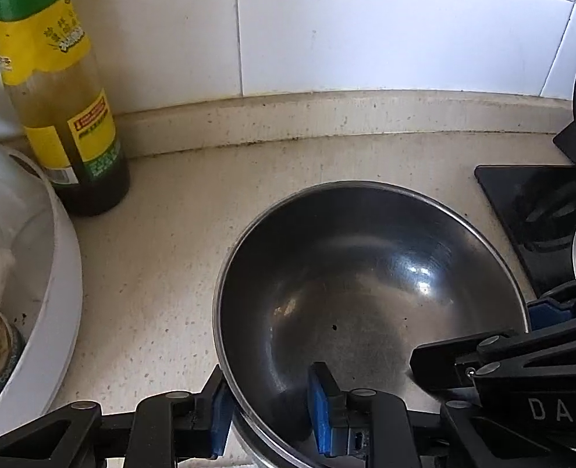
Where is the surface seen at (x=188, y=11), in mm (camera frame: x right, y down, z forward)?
(-75, -175, 301)

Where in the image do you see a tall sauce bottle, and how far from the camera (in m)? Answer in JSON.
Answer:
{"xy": [55, 73], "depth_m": 0.234}

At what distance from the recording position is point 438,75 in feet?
1.260

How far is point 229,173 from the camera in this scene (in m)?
0.372

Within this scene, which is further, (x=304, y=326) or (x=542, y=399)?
(x=304, y=326)

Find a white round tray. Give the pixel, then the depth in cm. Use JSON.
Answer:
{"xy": [61, 300], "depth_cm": 23.8}

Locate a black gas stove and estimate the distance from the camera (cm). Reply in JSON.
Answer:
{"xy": [544, 207], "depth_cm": 35.5}

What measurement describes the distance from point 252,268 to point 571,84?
1.490ft

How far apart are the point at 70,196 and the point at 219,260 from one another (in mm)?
130

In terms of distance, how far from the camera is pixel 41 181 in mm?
281

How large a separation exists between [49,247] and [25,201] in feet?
0.136

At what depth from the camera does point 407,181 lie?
0.372 meters

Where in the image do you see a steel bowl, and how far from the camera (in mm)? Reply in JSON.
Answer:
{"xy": [364, 277], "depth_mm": 183}

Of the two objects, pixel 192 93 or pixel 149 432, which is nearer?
pixel 149 432

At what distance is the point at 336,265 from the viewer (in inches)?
7.16

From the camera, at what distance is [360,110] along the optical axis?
38.9 centimetres

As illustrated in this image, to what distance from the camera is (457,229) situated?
161mm

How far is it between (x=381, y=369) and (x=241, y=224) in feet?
0.645

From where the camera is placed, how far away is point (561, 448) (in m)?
0.069

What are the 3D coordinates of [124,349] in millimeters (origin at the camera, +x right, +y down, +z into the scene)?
(-109, 76, 268)

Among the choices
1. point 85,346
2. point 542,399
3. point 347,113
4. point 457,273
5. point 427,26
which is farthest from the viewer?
point 347,113
